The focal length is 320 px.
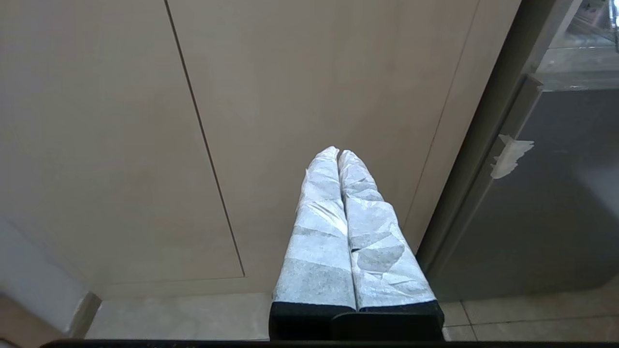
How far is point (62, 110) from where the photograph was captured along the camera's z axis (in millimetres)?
528

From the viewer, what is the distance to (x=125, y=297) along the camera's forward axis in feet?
3.31

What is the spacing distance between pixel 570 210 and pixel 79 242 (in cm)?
117.2

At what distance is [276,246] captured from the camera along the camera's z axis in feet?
2.84

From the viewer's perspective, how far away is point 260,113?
1.857ft

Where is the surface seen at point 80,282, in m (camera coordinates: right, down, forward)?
(-0.681, 0.314, 0.926)

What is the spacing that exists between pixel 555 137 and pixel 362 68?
0.36m

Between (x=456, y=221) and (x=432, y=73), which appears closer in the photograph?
(x=432, y=73)

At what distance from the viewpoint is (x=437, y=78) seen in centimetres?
54.5

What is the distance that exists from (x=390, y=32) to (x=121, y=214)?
0.69 m

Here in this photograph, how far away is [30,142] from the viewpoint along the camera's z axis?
568 mm

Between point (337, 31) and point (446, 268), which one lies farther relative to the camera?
point (446, 268)

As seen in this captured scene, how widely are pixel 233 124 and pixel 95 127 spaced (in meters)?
0.24

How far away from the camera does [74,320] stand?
907 millimetres

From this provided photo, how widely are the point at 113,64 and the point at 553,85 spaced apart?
0.69m

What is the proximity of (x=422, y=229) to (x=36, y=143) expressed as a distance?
2.888 ft

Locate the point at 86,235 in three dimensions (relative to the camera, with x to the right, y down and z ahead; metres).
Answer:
(-0.551, 0.143, 0.770)

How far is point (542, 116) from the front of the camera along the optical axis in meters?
0.51

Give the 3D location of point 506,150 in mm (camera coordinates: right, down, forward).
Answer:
(355, -50, 563)

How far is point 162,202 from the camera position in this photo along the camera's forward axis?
0.71 m
